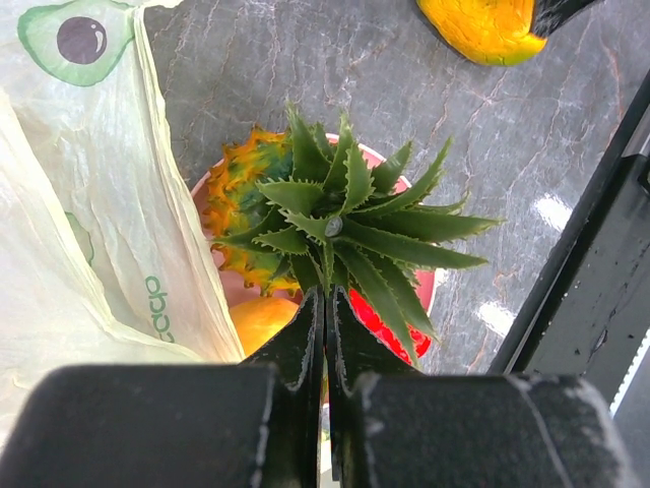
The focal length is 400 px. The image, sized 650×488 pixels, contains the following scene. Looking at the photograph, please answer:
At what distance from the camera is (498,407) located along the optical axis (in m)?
0.031

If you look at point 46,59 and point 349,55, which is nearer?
point 46,59

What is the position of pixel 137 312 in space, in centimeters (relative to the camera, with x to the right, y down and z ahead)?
(-10.2, 3.5, 20.8)

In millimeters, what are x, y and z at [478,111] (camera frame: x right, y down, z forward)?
(131, -119, 351)

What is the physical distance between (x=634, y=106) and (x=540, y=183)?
0.146 metres

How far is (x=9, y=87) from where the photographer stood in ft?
0.572

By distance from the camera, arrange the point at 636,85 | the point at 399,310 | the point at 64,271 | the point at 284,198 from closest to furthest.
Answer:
the point at 284,198 → the point at 399,310 → the point at 64,271 → the point at 636,85

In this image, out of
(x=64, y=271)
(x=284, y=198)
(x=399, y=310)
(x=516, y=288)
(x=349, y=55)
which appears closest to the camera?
(x=284, y=198)

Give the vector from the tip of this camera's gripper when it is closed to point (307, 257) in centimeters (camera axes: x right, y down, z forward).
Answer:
(-0.8, -1.4, 0.9)

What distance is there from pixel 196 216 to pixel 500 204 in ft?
0.900

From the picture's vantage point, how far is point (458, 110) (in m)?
0.346

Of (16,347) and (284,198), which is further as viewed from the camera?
(16,347)

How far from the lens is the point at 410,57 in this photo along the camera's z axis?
1.086 ft

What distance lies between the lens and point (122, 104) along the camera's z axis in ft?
0.619

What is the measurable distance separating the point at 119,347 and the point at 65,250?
0.053 meters

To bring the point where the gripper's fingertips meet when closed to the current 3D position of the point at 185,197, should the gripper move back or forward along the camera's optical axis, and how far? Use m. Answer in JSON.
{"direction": "forward", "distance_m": 0.050}

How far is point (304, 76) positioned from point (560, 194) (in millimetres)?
266

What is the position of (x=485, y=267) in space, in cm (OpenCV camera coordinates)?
(14.0, 2.0, 35.9)

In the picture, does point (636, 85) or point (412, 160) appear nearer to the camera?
point (412, 160)

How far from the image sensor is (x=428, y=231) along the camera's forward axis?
0.147 meters

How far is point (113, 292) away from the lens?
20.7 cm

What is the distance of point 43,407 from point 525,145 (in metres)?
0.407

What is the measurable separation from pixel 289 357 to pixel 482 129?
0.332 meters

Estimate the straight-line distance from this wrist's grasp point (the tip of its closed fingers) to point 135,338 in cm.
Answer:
10.7

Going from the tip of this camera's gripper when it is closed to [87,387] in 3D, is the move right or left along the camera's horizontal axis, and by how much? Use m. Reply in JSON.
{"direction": "left", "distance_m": 0.018}

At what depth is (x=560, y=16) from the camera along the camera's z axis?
0.253 m

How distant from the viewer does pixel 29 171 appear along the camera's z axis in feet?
0.521
